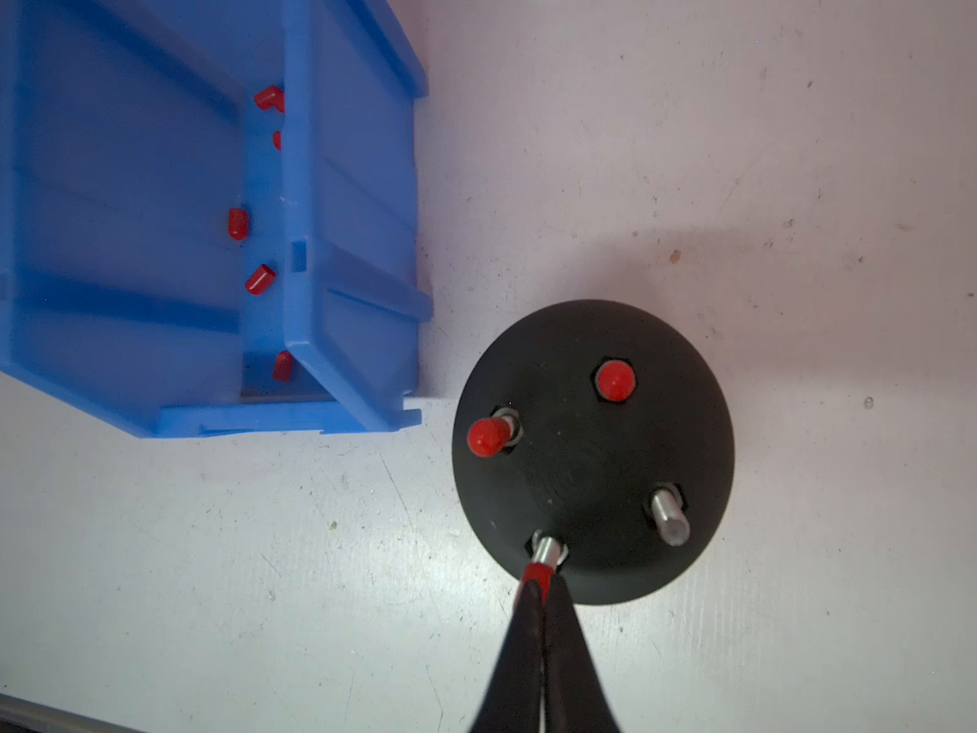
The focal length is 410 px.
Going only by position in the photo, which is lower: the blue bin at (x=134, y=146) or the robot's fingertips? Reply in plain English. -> The robot's fingertips are lower in the photo.
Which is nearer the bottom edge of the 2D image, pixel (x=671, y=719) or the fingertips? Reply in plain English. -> Pixel (x=671, y=719) is closer to the bottom edge than the fingertips.
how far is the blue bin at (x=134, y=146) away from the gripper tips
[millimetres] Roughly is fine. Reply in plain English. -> From the fingertips, the distance to the blue bin at (x=134, y=146) comes to 310 millimetres.
